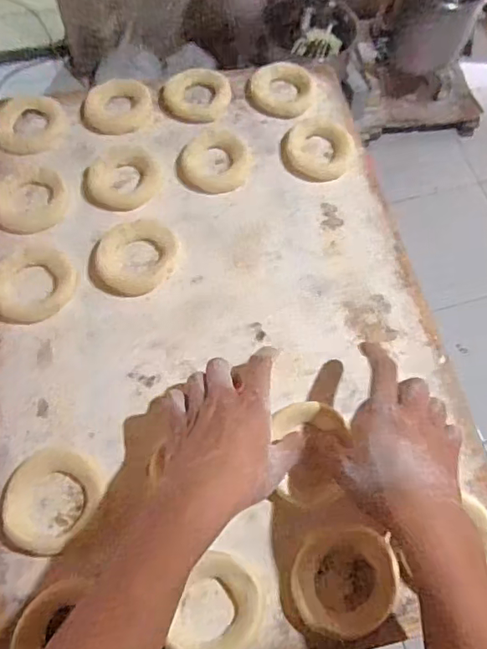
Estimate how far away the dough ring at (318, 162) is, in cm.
56.2
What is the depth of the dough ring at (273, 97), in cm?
59.3
